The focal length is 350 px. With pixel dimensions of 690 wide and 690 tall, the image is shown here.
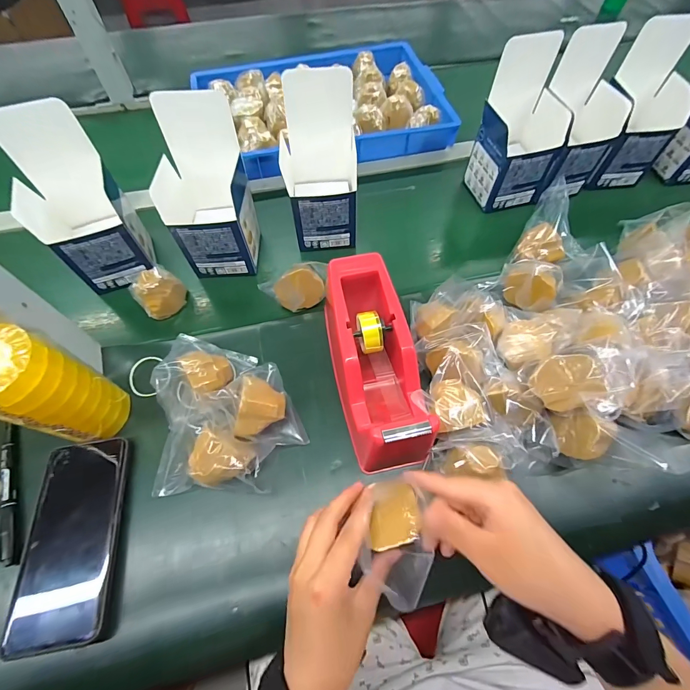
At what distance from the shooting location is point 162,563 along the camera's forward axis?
0.306 meters

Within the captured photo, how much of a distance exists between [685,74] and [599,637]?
2.256ft

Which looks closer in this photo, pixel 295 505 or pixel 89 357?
pixel 295 505

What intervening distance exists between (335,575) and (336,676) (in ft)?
0.193

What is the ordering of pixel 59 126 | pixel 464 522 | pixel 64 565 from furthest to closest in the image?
pixel 59 126
pixel 64 565
pixel 464 522

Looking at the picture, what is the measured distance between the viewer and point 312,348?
420 millimetres

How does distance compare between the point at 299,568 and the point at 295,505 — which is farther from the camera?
the point at 295,505

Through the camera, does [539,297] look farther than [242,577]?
Yes

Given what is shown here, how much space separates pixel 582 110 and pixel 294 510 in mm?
644

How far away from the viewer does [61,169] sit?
0.387 meters

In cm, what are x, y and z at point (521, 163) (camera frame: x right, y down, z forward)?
(23.1, -23.8, 45.8)

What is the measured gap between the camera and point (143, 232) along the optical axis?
453 mm

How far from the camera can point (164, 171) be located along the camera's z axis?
1.286 feet

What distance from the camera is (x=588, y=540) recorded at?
1.044 feet

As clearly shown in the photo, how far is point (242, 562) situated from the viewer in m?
0.308

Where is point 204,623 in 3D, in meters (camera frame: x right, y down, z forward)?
(-0.115, 0.227, 0.284)

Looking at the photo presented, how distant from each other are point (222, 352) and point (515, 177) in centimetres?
44.7

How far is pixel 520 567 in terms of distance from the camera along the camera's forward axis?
0.217 meters

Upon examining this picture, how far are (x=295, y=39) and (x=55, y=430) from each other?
0.838 metres

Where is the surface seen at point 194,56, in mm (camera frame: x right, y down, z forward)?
(-312, -596, 721)

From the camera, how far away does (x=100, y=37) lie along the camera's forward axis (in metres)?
0.547

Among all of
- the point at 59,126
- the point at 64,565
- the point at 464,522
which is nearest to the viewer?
the point at 464,522

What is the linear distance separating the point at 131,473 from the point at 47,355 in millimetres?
141
